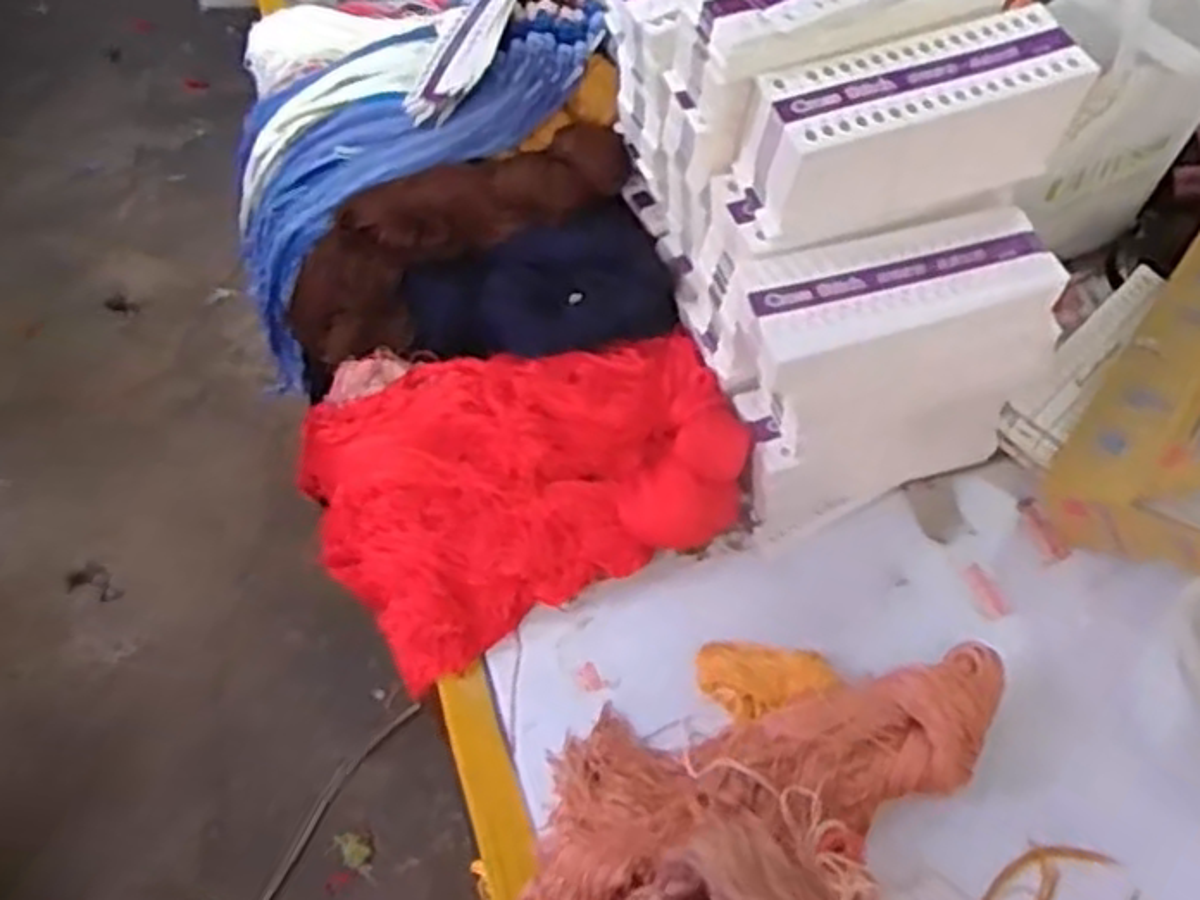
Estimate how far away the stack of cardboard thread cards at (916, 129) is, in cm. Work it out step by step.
Endpoints: (734, 170), (1098, 71)
Real size ≈ 29.2 cm
Size in pixels = sqrt((1098 - 734)^2 + (170 - 71)^2) = 377 px
Focal length ≈ 1070 px
Depth = focal length * real size / size in pixels = 1070 * 29.2 / 377 = 82.9 cm
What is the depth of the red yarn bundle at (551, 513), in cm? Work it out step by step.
Endpoints: (329, 573), (712, 373)
Real size ≈ 39.4 cm
Size in pixels = sqrt((712 - 329)^2 + (573 - 373)^2) = 432 px
Depth = focal length * real size / size in pixels = 1070 * 39.4 / 432 = 97.6 cm
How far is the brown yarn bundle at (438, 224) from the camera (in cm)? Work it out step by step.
Endpoints: (307, 364), (616, 132)
Real size ≈ 37.8 cm
Size in pixels = sqrt((616 - 307)^2 + (364 - 132)^2) = 386 px
Depth = focal length * real size / size in pixels = 1070 * 37.8 / 386 = 104.8 cm
